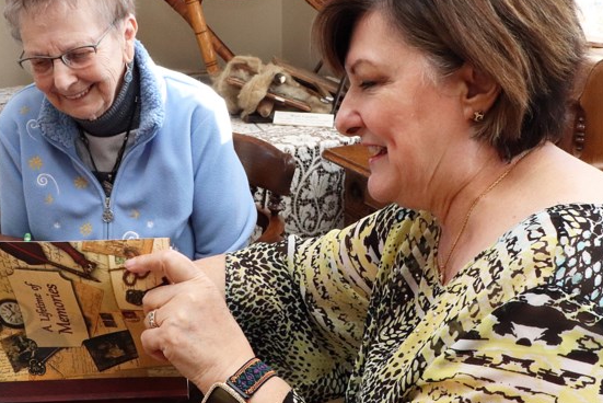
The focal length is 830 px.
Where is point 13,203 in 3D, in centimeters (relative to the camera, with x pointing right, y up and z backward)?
(-57, 0, -163)

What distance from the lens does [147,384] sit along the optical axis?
1.04 meters

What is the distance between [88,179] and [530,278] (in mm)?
1008

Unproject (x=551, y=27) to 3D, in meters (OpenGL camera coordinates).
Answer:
(0.26, 0.18, -0.88)

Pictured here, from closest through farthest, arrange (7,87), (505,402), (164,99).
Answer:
(505,402)
(164,99)
(7,87)

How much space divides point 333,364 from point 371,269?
20 centimetres

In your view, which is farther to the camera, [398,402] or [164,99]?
[164,99]

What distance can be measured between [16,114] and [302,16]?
226cm

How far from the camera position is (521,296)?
774mm

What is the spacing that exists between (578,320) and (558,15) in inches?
13.0

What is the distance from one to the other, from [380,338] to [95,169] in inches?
30.8

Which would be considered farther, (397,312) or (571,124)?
(571,124)

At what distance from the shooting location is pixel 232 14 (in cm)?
378

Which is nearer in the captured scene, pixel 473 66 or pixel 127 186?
pixel 473 66

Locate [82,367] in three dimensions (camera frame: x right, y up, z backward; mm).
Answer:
(-275, -208, -1032)

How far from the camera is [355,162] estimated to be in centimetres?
224

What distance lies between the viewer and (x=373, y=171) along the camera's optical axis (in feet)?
3.23

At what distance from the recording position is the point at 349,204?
94.2 inches

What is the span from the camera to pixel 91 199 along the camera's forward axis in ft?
5.16

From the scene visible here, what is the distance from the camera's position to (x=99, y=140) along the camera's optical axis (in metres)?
1.58

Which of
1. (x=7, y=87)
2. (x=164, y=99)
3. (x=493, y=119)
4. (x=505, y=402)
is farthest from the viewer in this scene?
(x=7, y=87)

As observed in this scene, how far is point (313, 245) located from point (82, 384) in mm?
391

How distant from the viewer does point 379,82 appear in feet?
3.04
